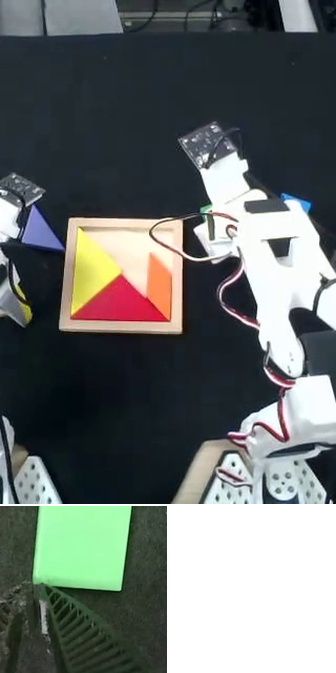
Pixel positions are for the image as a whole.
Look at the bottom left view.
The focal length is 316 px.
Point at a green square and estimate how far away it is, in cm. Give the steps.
Pixel: (83, 542)
Edges: (35, 538), (127, 546)
Size in pixels = sqrt((127 - 35)^2 + (546 - 538)^2) = 92 px
Real size ≈ 3.7 cm
Depth = focal length * real size / size in pixels = 316 * 3.7 / 92 = 12.7 cm
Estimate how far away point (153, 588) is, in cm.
14.0
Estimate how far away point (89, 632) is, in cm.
10.0
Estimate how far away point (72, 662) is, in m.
0.088
